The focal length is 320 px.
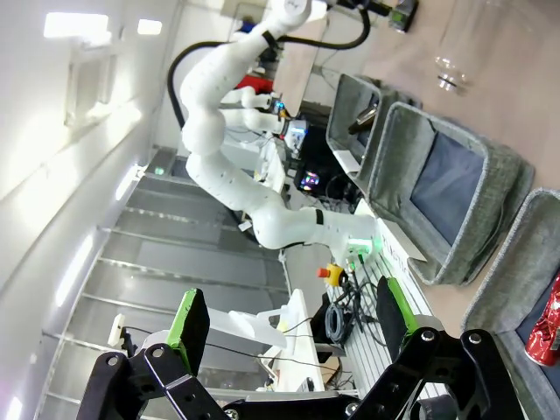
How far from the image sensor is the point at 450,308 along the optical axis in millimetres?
476

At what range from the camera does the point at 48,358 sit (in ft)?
7.231

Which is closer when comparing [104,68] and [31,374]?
[31,374]

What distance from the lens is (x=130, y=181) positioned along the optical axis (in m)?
4.766

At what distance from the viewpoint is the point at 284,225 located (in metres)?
0.947

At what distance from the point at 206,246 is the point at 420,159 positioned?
4.028 meters

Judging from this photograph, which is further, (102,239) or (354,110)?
(102,239)

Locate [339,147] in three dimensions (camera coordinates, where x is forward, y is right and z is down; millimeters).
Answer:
(921, 178, -204)

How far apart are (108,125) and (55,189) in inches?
51.24

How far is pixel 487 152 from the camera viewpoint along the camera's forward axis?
0.327 m

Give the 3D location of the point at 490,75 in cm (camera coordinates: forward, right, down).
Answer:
(43.6, 37.0, -24.7)

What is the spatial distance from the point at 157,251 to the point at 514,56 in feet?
13.685

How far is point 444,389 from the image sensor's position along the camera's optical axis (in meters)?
0.579

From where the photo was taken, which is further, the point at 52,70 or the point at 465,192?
the point at 52,70

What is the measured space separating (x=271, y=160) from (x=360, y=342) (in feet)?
5.847

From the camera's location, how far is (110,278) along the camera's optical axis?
3.333 meters

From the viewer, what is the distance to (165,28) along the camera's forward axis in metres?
4.366

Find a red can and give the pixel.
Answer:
[547, 328]
